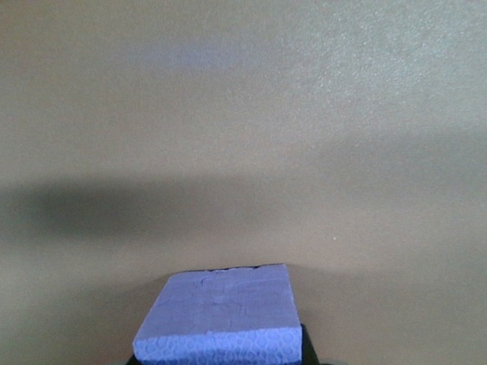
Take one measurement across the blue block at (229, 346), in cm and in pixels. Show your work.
True size ≈ 5.7 cm
Opposite edges: (135, 354), (301, 341)
Size in pixels = √((301 − 135)² + (354 − 341)²) = 167 px
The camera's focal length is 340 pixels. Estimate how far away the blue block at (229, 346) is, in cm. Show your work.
Distance = focal length × true size / size in pixels = 340 × 5.7 / 167 = 11.6 cm
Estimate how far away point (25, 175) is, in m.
0.17
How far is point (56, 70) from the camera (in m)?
0.15
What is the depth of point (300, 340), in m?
0.11
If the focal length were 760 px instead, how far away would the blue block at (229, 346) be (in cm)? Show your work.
Distance = focal length × true size / size in pixels = 760 × 5.7 / 167 = 25.9 cm
